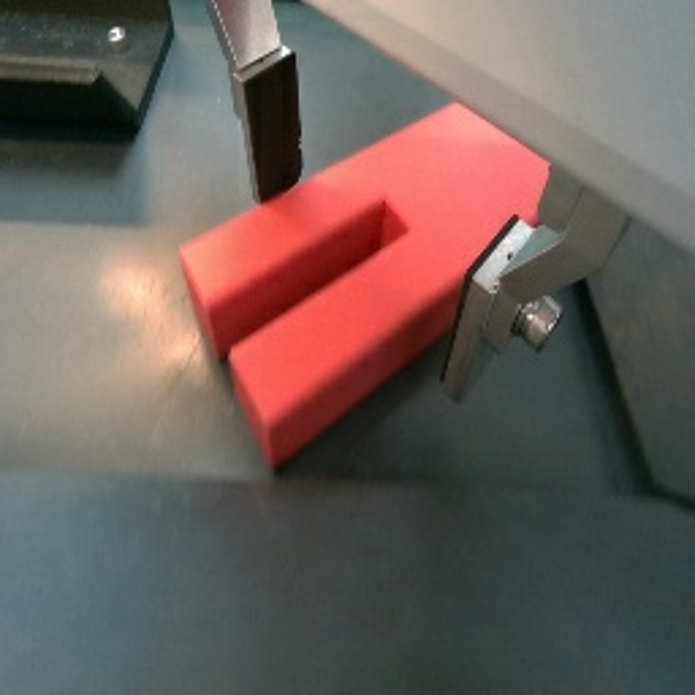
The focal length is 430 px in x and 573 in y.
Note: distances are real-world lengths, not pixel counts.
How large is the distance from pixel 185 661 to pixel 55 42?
10.66 inches

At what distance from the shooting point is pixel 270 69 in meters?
0.143

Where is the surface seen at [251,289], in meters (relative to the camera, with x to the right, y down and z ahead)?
(-0.030, -0.015, 0.145)

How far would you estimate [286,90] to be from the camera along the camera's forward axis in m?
0.150

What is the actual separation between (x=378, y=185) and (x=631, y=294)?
3.89 inches

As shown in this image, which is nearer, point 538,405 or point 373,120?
point 538,405

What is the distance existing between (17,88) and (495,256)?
0.660ft

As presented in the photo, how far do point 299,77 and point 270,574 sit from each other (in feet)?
0.712

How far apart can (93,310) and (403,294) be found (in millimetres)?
119

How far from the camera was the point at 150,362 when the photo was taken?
0.508 feet

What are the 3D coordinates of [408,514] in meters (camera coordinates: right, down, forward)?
(0.018, 0.033, 0.112)

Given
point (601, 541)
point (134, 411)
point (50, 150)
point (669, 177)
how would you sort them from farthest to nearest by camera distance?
point (50, 150) > point (134, 411) > point (601, 541) > point (669, 177)

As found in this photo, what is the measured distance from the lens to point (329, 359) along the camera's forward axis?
0.129 meters

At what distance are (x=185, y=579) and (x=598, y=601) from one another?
85mm

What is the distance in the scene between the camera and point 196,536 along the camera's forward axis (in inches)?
3.90

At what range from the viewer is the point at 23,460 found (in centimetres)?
13.6

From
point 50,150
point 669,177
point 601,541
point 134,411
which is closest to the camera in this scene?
point 669,177

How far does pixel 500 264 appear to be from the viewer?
0.344ft

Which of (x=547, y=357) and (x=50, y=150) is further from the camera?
(x=50, y=150)

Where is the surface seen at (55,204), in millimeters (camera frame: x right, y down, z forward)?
(-127, -48, 188)

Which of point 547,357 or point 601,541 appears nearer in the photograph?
point 601,541

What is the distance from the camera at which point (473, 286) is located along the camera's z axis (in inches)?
4.28

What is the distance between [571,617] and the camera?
8.2 centimetres
